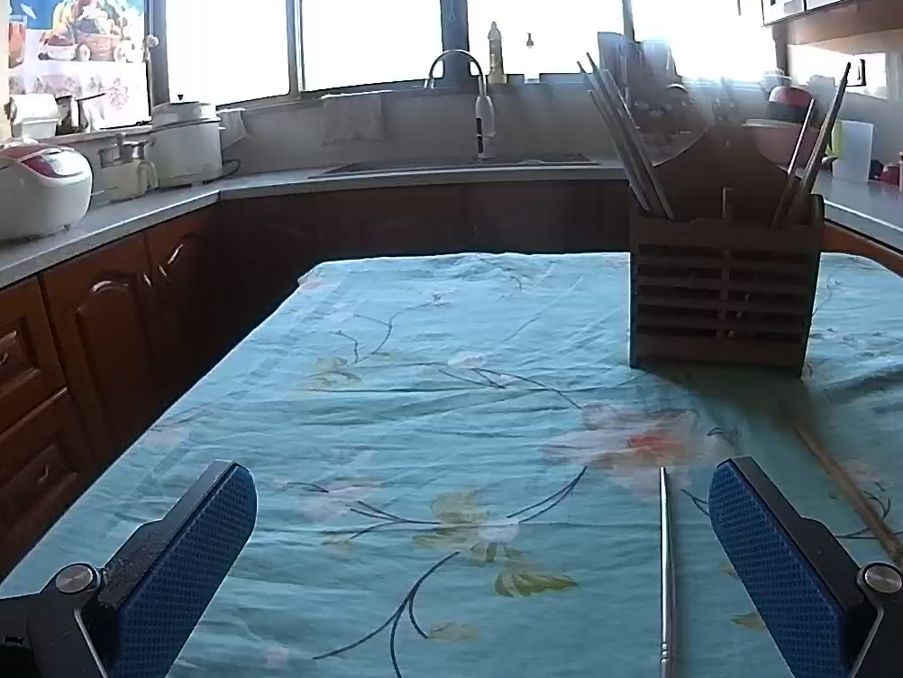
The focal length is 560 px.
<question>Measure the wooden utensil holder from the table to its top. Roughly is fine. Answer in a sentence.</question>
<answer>Its top is 10 cm up.</answer>
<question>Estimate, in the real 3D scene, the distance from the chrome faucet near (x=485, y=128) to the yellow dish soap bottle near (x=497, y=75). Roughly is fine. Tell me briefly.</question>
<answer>24 cm or so.</answer>
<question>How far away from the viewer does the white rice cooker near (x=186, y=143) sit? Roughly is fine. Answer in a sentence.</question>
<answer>The white rice cooker near (x=186, y=143) sits about 166 cm away.</answer>
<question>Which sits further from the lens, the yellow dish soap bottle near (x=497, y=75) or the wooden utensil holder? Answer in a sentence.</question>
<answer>I'd go with the yellow dish soap bottle.</answer>
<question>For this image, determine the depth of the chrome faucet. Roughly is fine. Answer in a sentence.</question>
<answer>That's 174 cm.</answer>
